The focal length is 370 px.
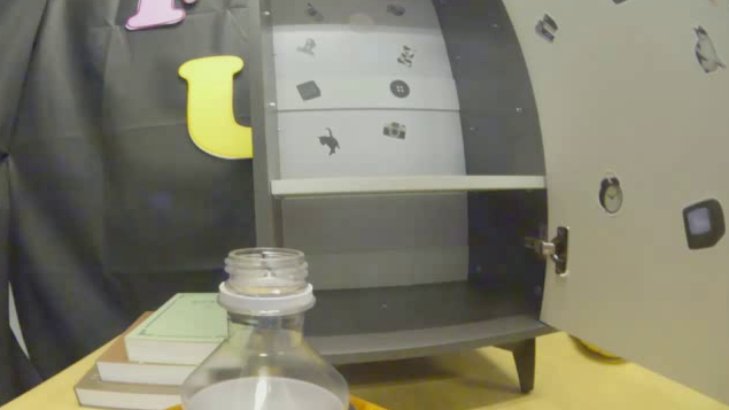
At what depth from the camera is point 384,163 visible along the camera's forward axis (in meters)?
0.723

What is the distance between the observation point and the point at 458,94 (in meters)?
0.743

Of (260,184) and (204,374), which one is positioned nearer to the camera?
(204,374)

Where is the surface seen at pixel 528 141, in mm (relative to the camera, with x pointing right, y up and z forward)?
(253, 106, 508)

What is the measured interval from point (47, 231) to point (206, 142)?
0.526m

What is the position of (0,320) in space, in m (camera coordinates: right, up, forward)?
(-0.886, -0.335, 0.528)

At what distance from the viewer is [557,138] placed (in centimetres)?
42.7

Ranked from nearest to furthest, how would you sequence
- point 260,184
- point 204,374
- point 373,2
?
1. point 204,374
2. point 260,184
3. point 373,2

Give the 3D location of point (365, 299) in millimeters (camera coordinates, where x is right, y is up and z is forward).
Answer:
(7, -180, 608)

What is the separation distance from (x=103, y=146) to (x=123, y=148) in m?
0.062

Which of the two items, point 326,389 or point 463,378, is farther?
point 463,378

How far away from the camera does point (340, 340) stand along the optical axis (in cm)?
42.0

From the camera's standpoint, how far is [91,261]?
2.443ft

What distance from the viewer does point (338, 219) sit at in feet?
2.245

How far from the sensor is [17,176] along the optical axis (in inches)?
26.71

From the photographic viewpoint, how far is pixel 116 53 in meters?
0.799

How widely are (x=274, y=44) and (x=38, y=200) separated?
785 millimetres

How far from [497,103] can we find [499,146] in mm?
82

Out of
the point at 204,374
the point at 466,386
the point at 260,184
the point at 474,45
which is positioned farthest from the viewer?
the point at 474,45

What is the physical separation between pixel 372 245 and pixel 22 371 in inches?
39.96

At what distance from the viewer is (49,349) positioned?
675mm

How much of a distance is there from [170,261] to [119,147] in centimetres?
36.7

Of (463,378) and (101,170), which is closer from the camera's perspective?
(463,378)
